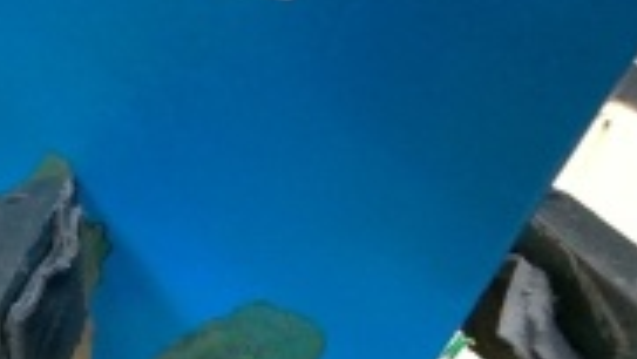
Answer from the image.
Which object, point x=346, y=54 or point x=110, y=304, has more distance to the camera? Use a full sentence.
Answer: In terms of distance to the camera, between point x=346, y=54 and point x=110, y=304 the larger belongs to point x=110, y=304.
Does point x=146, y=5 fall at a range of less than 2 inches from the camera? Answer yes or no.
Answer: no
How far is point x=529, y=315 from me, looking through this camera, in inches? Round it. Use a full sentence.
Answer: The distance between the lens and point x=529, y=315 is 3 inches.
